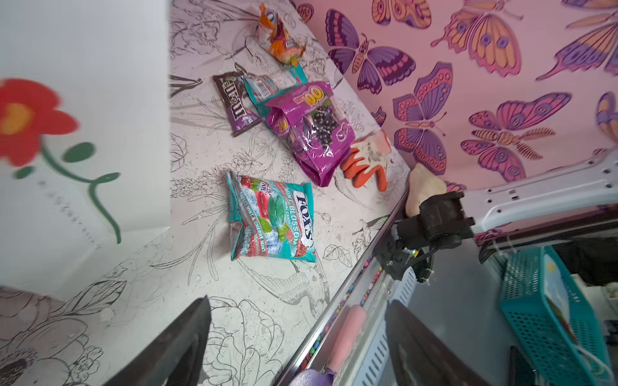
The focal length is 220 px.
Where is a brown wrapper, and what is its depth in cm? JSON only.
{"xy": [234, 100], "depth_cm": 37.9}
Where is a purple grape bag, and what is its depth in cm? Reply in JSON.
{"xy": [311, 130], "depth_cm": 39.8}
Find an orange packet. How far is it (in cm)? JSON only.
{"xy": [281, 37], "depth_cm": 49.8}
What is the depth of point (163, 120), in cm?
11.8
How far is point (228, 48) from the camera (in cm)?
46.4
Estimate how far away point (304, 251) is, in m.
0.34
